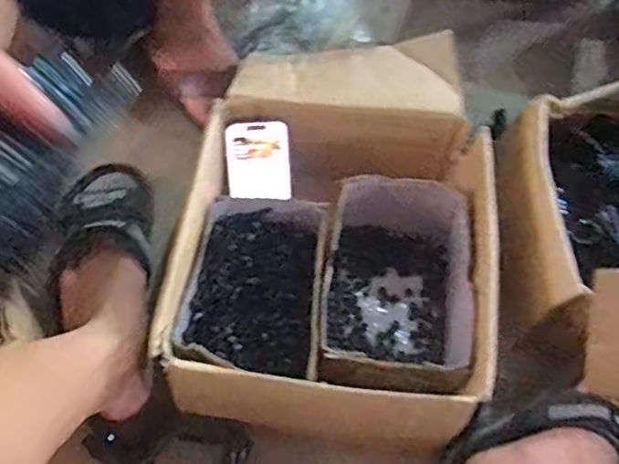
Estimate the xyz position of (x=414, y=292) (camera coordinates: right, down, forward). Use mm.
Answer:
(121, 70, 718)

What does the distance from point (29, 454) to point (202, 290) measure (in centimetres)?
24.0

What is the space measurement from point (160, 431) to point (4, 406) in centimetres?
24.5

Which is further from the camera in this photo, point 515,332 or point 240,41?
point 240,41

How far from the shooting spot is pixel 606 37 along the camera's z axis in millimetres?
992

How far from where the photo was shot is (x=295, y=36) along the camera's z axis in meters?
0.91

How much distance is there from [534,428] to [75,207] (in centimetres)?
52.9

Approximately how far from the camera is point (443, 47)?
739 millimetres

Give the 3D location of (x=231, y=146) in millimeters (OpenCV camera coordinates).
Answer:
(-89, -97, 711)

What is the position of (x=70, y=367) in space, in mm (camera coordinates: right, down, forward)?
(-186, 106, 489)

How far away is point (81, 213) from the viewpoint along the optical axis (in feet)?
2.30

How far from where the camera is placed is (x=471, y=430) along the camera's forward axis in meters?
0.61

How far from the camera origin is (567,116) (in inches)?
28.92

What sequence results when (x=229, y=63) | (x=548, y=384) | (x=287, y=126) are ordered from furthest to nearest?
1. (x=229, y=63)
2. (x=287, y=126)
3. (x=548, y=384)

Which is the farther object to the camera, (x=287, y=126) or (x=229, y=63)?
(x=229, y=63)

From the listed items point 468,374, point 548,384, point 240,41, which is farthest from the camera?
point 240,41

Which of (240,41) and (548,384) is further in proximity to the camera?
(240,41)

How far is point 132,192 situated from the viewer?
74.5 centimetres

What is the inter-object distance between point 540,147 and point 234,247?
34.4cm

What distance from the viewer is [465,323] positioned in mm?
611

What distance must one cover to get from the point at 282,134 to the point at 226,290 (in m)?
0.19

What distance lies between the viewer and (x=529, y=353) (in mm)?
665

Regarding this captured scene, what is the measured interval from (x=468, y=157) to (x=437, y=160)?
45 millimetres
